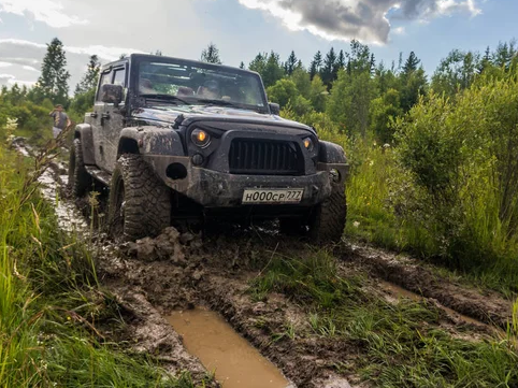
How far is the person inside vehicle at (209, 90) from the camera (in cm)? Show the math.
Edge pixels: (196, 91), (219, 91)
Real size ≈ 25.1 cm
Size in the image = 219 − 196 = 23 px
Focal length ≈ 460 px
Depth = focal length × real size ÷ size in the image = 460 × 25.1 ÷ 23 = 502.0 cm
